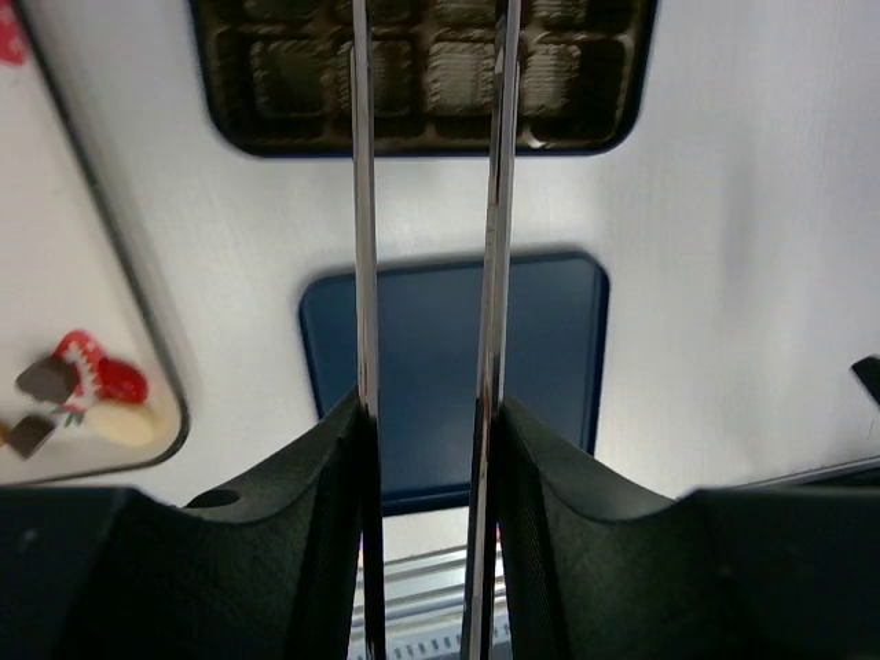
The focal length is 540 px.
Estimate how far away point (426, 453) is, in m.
0.377
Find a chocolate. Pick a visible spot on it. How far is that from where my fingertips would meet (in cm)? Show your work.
Where the fingertips would meet: pixel (429, 399), depth ≈ 14.9 cm
Chocolate: pixel (50, 378), depth ≈ 29.9 cm
Forward = object depth - fingertip depth = 29.9 - 14.9 = 15.0 cm
Right of the fingertips ≈ -21.5 cm
Down from the fingertips ≈ 0.7 cm
Total distance = √(forward² + right² + down²) = √(15.0² + (-21.5)² + 0.7²) = 26.2 cm
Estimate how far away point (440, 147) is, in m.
0.232
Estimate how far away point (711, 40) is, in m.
0.275
